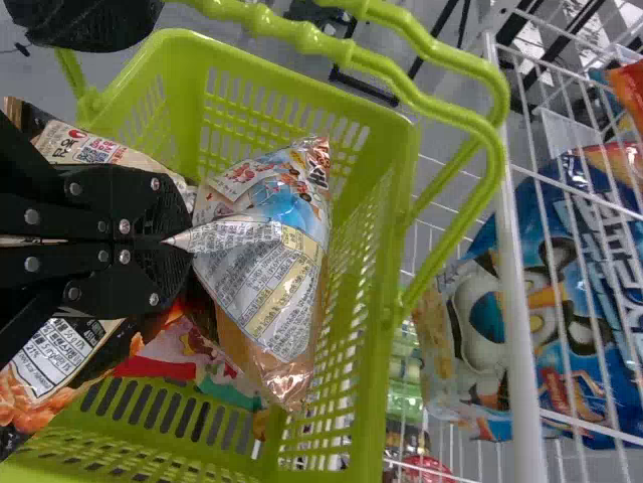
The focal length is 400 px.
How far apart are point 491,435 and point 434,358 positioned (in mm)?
92

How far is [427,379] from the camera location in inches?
17.70

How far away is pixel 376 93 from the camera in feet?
6.035

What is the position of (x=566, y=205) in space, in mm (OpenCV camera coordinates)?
(225, -31, 368)

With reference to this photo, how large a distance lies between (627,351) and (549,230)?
0.124 metres

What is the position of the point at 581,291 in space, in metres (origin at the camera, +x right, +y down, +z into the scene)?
(0.221, 0.045, 0.341)

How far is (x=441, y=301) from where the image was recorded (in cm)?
46.2

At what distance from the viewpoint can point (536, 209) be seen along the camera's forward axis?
39.8 centimetres

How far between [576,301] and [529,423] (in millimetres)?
215

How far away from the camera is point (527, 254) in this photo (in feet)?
1.287

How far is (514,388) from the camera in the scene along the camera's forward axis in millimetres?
181

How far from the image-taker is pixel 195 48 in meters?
0.371

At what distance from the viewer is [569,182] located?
0.373 m

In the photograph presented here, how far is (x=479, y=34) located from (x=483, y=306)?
265 millimetres

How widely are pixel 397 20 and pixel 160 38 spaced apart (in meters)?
0.287

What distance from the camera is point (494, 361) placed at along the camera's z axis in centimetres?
38.0

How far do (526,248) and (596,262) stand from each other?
0.063m

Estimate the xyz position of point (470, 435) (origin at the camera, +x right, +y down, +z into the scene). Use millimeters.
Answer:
(161, 218, 436)
